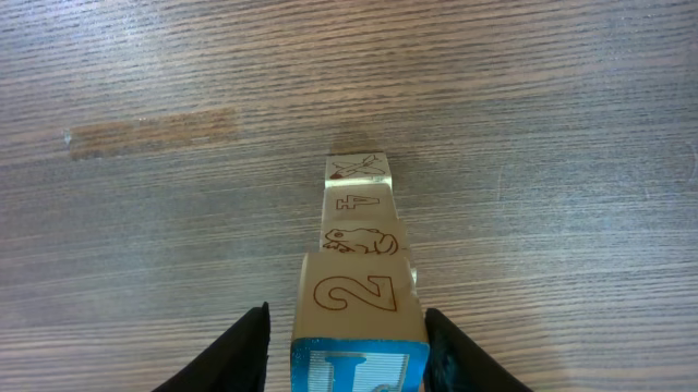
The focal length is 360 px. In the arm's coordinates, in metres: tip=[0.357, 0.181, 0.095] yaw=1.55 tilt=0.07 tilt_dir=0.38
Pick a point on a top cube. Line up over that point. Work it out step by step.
Top cube: pixel (357, 169)
Going straight down, the gripper lands at: (344, 324)
Error right in the picture ≈ 0.007 m
Error up in the picture ≈ 0.007 m
Picture right, in the arm's axes = (cos(yaw), sin(yaw)) = (cos(1.55), sin(1.55)) = (0.021, 1.000)
Picture up, in the arm's axes = (-sin(yaw), cos(yaw)) = (-1.000, 0.021)
Move = error right · picture right + error up · picture up = 0.007 · (0.021, 1.000) + 0.007 · (-1.000, 0.021) = (-0.007, 0.007) m
Target = tip + move = (0.357, 0.181) + (-0.007, 0.007) = (0.350, 0.188) m
Distance to move = √((-0.007)² + 0.007²) = 0.010 m
Lined up already (within 0.02 m)? 0.010 < 0.02, so yes
